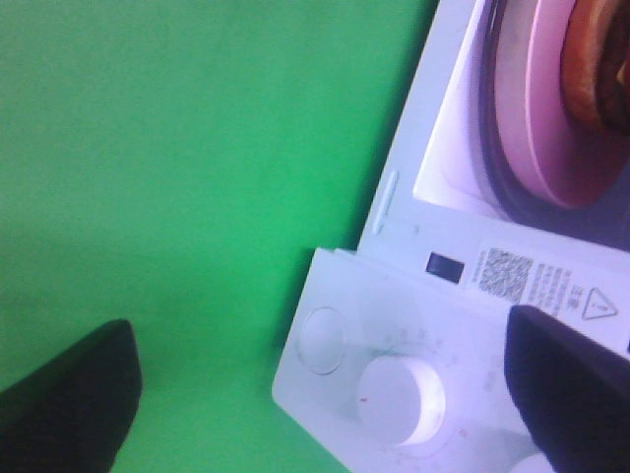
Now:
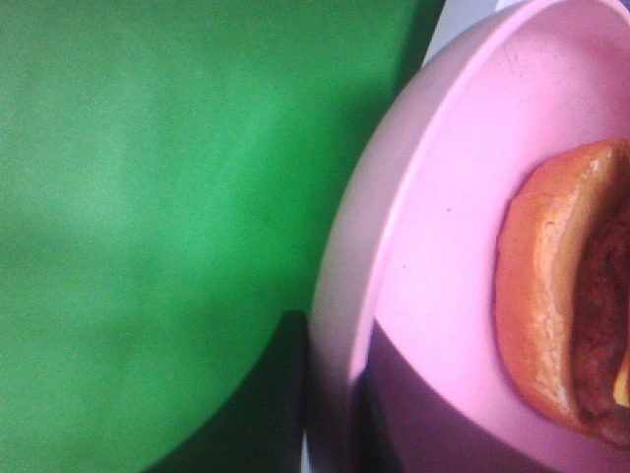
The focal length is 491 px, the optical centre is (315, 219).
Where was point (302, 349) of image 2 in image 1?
on the gripper
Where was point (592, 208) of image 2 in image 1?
out of view
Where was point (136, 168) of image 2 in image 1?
out of view
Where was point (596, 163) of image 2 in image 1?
out of view
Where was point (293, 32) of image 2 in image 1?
out of view
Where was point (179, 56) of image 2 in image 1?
out of view
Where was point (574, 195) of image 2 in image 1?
out of view
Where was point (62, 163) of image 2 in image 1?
out of view
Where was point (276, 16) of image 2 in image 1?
out of view
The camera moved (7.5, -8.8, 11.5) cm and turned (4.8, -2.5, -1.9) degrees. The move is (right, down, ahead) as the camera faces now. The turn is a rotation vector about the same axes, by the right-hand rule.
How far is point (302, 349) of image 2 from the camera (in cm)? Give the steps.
Same point in image 1: it moves with the camera, so can't triangulate
Depth ≈ 9.6 cm
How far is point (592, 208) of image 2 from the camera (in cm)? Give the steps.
Same point in image 1: out of view, so can't triangulate
Depth ≈ 15.3 cm
